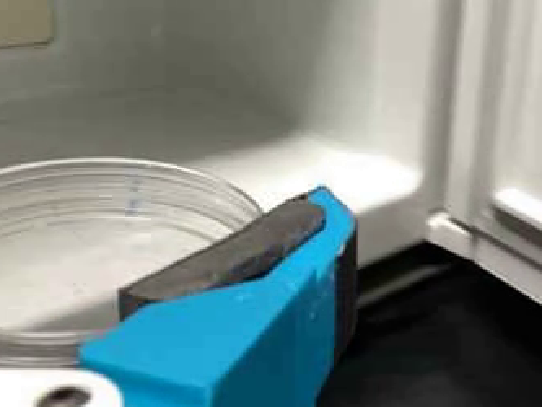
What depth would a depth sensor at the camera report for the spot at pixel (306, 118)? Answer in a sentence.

I'd say 45.4 cm.

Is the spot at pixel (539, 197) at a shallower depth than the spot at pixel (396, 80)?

Yes

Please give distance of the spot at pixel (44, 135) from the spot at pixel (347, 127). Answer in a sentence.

I get 20.0 cm.

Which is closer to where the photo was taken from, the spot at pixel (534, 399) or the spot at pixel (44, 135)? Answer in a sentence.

The spot at pixel (534, 399) is closer.

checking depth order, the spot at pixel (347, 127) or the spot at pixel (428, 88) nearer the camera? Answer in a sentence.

It looks like the spot at pixel (428, 88) is nearer.

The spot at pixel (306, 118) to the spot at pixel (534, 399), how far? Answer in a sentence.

That's roughly 20.8 cm.

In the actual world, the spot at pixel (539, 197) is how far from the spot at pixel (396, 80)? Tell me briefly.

Around 9.8 cm.

